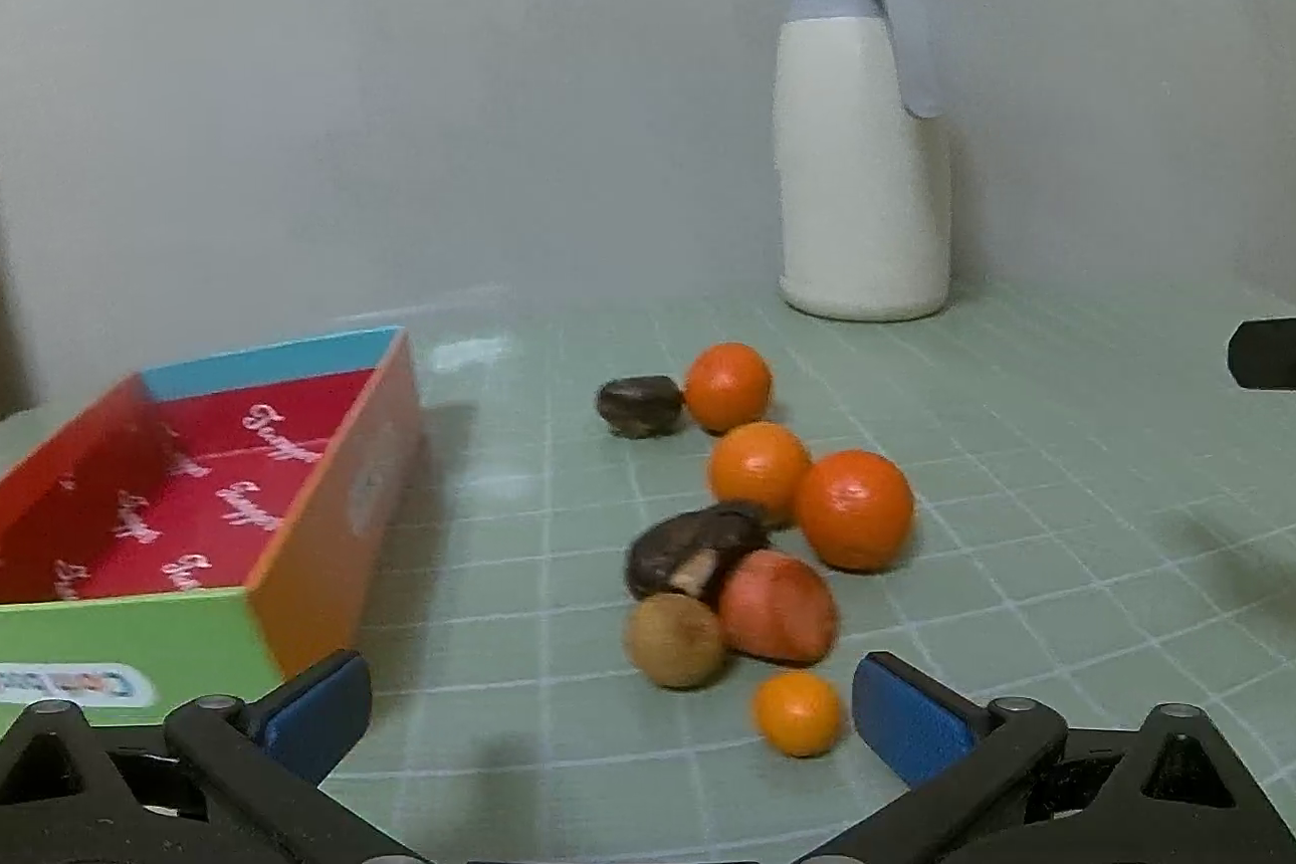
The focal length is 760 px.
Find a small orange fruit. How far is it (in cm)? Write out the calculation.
Location: (856, 501)
Edge pixels: (845, 568), (862, 451)
Size in the image = √((862 - 845)² + (568 - 451)²) = 118 px
Actual size ≈ 3.8 cm
Depth = focal length · actual size / size in the image = 760 · 3.8 / 118 = 24.5 cm
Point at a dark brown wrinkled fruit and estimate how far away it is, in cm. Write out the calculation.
Location: (639, 406)
Edge pixels: (596, 406), (682, 406)
Size in the image = 682 - 596 = 86 px
Actual size ≈ 3.9 cm
Depth = focal length · actual size / size in the image = 760 · 3.9 / 86 = 34.5 cm
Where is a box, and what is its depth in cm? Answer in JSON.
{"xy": [187, 543], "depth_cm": 29.4}
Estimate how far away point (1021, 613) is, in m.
0.21
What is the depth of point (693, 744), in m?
0.18
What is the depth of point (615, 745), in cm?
18.4
